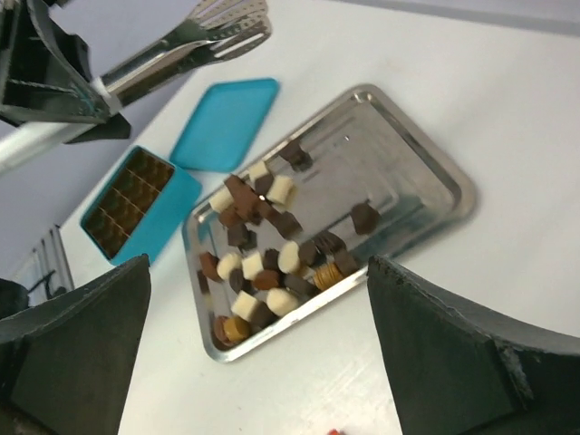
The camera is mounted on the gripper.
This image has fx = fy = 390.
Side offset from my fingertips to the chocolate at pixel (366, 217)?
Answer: 0.116 m right
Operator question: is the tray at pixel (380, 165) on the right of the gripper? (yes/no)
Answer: yes
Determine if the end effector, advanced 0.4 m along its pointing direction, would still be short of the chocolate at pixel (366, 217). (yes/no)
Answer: no
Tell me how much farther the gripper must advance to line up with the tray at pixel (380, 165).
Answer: 0.261 m
